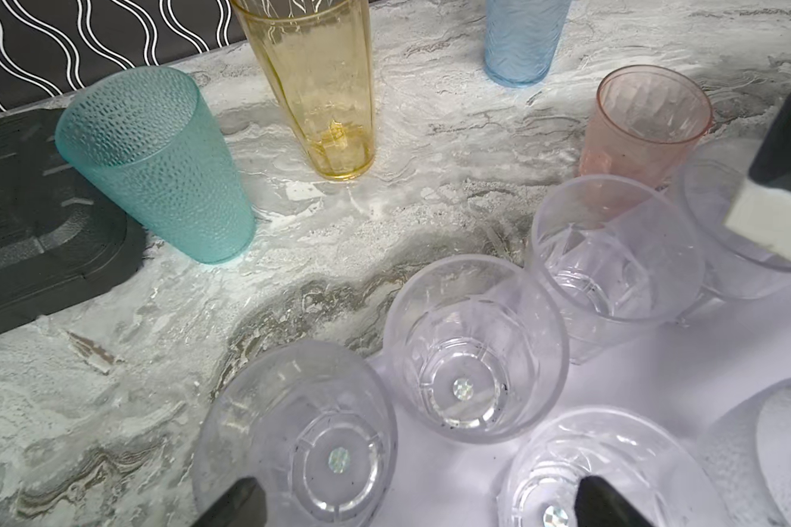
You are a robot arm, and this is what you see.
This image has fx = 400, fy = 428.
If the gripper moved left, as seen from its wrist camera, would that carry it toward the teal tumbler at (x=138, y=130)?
yes
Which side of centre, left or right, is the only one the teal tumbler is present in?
left
